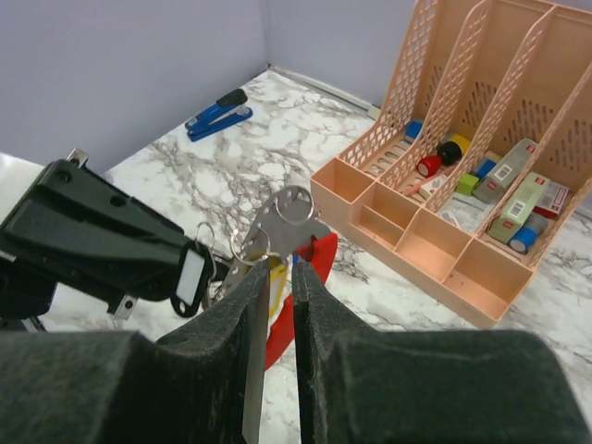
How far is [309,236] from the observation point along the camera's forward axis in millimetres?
224

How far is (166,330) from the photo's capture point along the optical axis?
527 mm

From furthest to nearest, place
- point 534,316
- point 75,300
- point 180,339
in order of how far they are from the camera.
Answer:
point 75,300, point 534,316, point 180,339

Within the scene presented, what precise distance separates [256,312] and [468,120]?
692mm

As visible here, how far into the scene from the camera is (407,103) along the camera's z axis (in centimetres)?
68.4

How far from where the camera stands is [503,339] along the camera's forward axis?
3.4cm

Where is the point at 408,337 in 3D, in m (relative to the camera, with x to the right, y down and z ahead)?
(0.010, 0.011, 0.034)

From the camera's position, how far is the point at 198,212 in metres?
0.656

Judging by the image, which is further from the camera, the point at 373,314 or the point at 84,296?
the point at 84,296

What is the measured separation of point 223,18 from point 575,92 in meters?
0.689

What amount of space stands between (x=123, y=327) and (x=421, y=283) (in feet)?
1.452

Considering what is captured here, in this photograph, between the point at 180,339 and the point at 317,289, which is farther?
the point at 317,289

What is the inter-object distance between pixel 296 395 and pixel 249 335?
1.409 feet

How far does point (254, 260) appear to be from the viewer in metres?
0.216

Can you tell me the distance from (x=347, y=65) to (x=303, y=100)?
0.398ft

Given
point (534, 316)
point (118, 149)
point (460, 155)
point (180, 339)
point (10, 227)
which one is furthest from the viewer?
point (118, 149)

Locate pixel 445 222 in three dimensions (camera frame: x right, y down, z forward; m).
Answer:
(0.204, -0.002, 0.502)

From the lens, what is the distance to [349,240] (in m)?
0.599

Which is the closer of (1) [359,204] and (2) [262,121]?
(1) [359,204]

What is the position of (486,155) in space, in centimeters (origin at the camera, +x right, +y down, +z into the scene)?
(34.4, -12.4, 66.0)

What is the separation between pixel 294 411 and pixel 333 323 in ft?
1.397

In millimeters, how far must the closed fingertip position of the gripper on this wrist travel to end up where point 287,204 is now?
72

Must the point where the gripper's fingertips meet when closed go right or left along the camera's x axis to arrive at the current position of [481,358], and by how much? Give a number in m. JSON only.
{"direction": "right", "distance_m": 0.023}

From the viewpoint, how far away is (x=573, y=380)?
0.453m

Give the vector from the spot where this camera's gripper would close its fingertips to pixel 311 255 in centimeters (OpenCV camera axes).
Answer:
(1.5, 0.2, 8.1)

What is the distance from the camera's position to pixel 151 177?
718 mm

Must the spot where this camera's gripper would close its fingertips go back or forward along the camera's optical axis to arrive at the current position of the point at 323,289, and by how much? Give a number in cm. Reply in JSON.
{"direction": "back", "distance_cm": 4.1}
